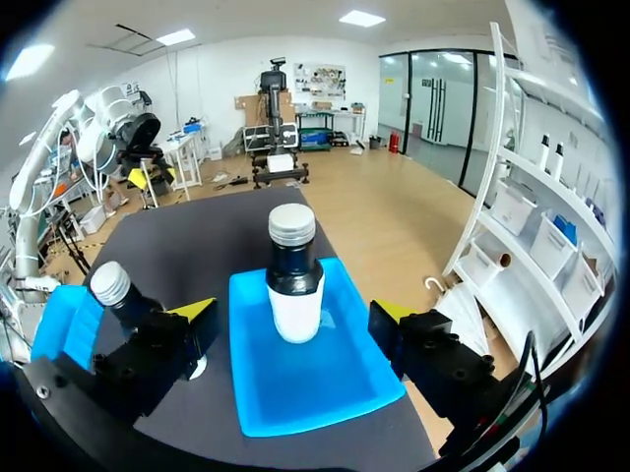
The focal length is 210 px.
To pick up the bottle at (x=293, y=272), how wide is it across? Around 5.8 cm across.
